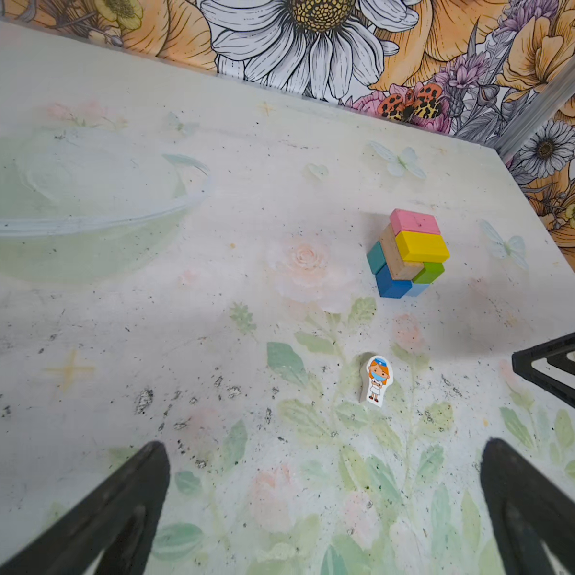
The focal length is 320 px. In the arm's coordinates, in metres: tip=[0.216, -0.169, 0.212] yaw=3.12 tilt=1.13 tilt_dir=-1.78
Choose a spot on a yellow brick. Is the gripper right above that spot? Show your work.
Yellow brick: pixel (420, 246)
Going straight down, the gripper lands at: (225, 503)
Error right in the picture ≈ 0.168 m
Error up in the picture ≈ 0.230 m
Picture right, in the arm's axes = (cos(yaw), sin(yaw)) = (cos(3.12), sin(3.12)) = (-1.000, 0.022)
Picture up, in the arm's axes = (-sin(yaw), cos(yaw)) = (-0.022, -1.000)
Move = error right × picture right + error up × picture up = 0.168 × (-1.000, 0.022) + 0.230 × (-0.022, -1.000) = (-0.173, -0.226) m
New position = tip + move = (0.216, -0.169) + (-0.173, -0.226) = (0.043, -0.395) m
Length of the move = √((-0.173)² + (-0.226)²) = 0.285 m
Lined up (within 0.02 m)? 0.285 ≥ 0.02, so no
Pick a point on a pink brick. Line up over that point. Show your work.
Pink brick: pixel (404, 220)
Going straight down, the gripper lands at: (225, 503)
Error right in the picture ≈ 0.150 m
Error up in the picture ≈ 0.259 m
Picture right, in the arm's axes = (cos(yaw), sin(yaw)) = (cos(3.12), sin(3.12)) = (-1.000, 0.022)
Picture up, in the arm's axes = (-sin(yaw), cos(yaw)) = (-0.022, -1.000)
Move = error right × picture right + error up × picture up = 0.150 × (-1.000, 0.022) + 0.259 × (-0.022, -1.000) = (-0.156, -0.256) m
New position = tip + move = (0.216, -0.169) + (-0.156, -0.256) = (0.060, -0.425) m
Length of the move = √((-0.156)² + (-0.256)²) = 0.300 m
Lined up to begin with (within 0.02 m)? 0.300 ≥ 0.02, so no
